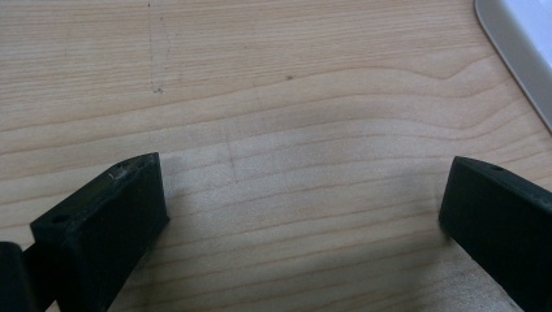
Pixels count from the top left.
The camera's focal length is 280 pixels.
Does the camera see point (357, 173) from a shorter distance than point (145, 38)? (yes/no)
yes
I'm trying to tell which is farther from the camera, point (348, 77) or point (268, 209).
point (348, 77)
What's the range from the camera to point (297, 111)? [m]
0.113m
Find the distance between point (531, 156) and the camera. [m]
0.105m
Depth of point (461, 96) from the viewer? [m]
0.117m
